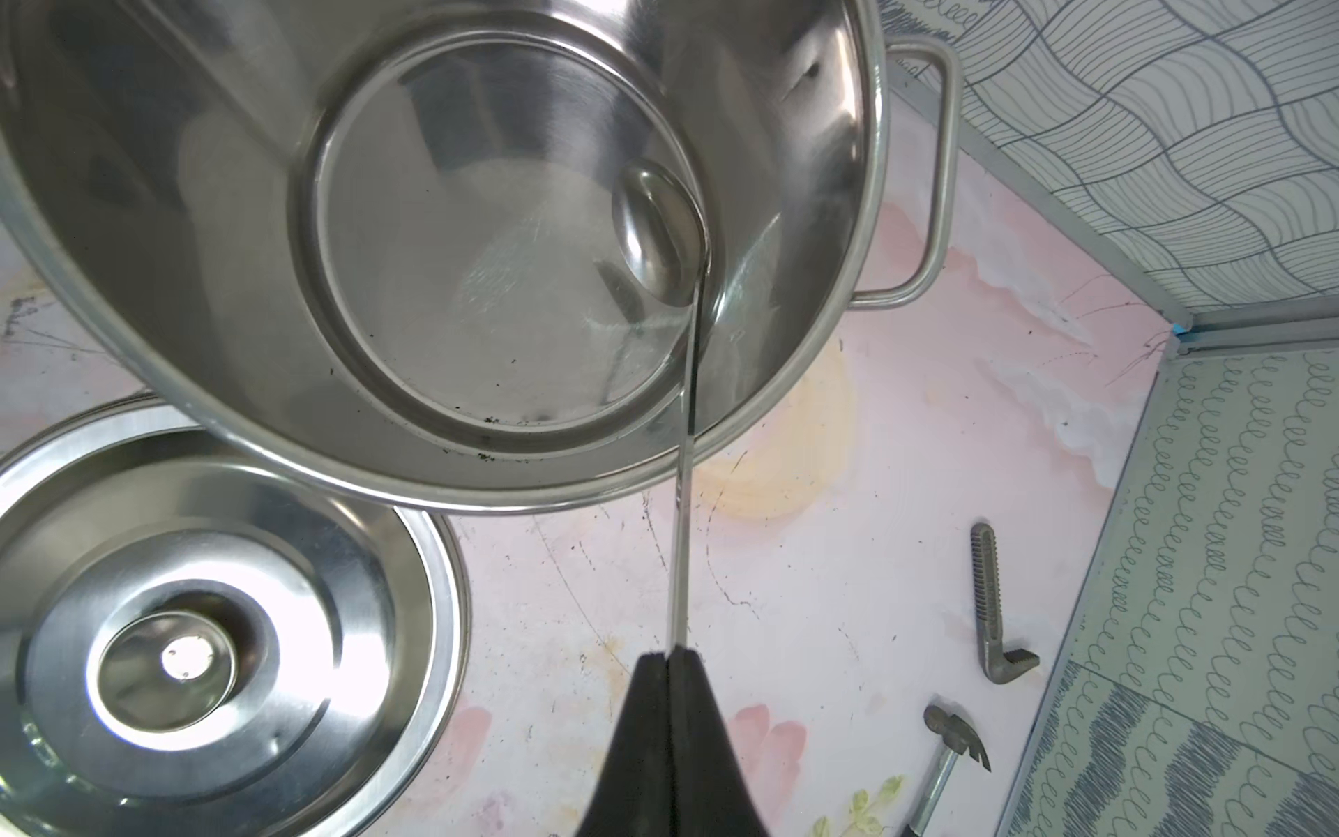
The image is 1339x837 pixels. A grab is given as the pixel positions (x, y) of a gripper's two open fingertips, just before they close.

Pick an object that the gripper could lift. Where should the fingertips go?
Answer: [[963, 618], [1003, 591]]

